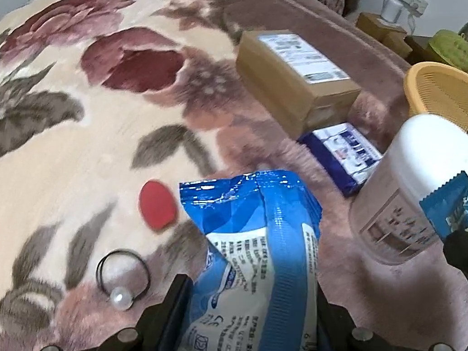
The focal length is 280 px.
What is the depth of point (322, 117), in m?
0.332
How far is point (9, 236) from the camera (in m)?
0.250
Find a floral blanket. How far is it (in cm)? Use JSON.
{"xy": [24, 150], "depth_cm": 30.8}
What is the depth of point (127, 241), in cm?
27.1
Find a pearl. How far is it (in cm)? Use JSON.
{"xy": [122, 299], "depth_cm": 24.0}
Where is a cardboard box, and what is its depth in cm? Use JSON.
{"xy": [301, 88], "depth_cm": 30.3}
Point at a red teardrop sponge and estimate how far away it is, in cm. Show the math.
Location: (158, 207)
Endpoints: (140, 213), (173, 195)
Apparent size = sqrt((173 - 140)^2 + (213 - 195)^2) = 38 px
Actual size ≈ 3.7 cm
Depth = focal length * actual size / apparent size = 280 * 3.7 / 38 = 27.3 cm
